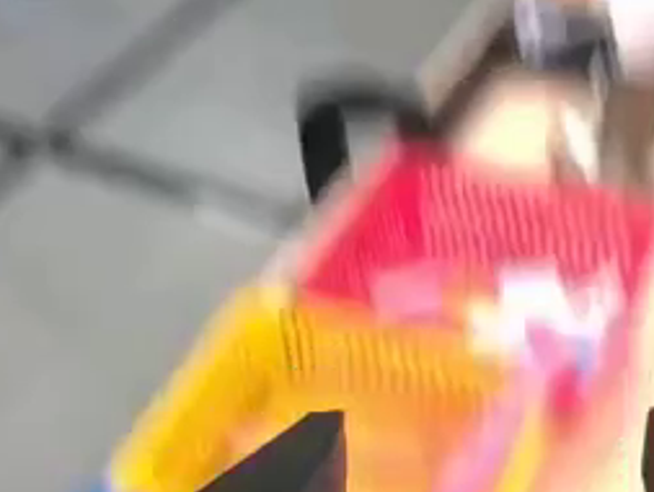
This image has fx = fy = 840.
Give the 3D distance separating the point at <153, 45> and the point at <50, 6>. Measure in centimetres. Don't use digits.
forty-five centimetres
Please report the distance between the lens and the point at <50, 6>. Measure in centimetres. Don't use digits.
two hundred sixty-five centimetres
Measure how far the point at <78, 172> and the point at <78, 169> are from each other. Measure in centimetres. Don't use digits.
one centimetre
